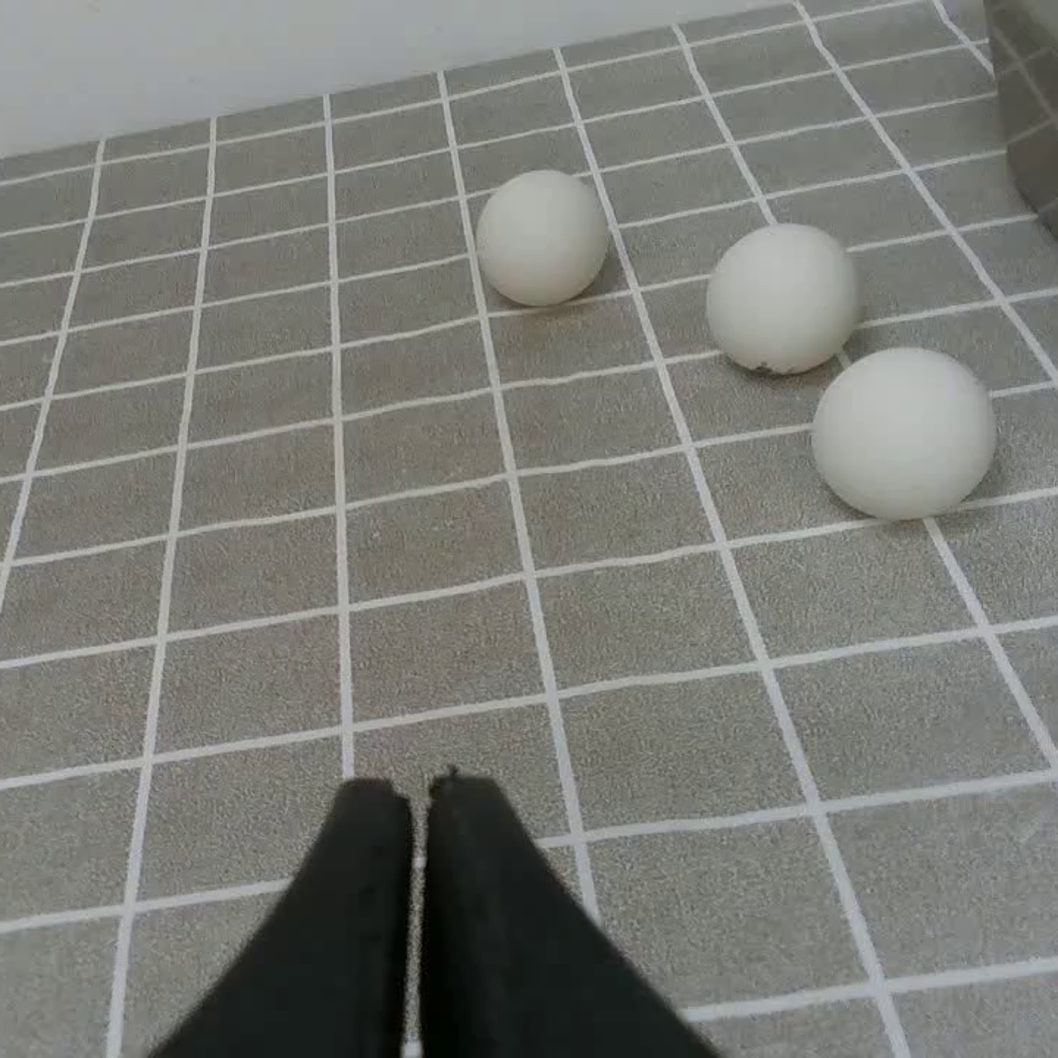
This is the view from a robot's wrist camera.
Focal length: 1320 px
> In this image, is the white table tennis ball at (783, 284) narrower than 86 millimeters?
yep
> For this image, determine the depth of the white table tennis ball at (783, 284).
35.0 centimeters
